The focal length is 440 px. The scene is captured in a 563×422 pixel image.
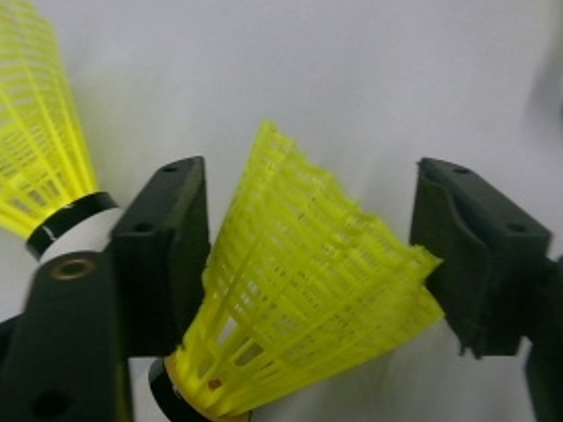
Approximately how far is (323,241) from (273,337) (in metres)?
0.023

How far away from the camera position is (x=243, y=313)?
9.3 centimetres

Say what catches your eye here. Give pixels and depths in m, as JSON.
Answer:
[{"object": "yellow shuttlecock", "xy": [299, 301], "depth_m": 0.089}]

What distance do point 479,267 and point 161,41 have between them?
138 millimetres

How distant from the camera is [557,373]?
0.213ft

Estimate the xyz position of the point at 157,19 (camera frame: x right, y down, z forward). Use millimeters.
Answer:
(-47, -74, 165)

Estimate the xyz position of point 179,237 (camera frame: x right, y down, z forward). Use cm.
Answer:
(-1.9, 0.5, 7.9)

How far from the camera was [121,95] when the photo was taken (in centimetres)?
15.6

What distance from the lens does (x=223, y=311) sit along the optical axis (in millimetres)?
95

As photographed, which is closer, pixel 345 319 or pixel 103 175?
pixel 345 319

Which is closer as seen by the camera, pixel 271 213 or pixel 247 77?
pixel 271 213

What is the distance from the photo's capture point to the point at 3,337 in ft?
0.217

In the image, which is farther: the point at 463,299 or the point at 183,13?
the point at 183,13

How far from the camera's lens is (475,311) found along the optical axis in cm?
7.7

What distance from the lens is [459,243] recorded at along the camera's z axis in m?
0.083

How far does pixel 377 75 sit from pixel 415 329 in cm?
8.5

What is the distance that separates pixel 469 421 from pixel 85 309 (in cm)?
9.8

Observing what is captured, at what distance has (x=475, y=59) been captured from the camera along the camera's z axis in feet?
0.461
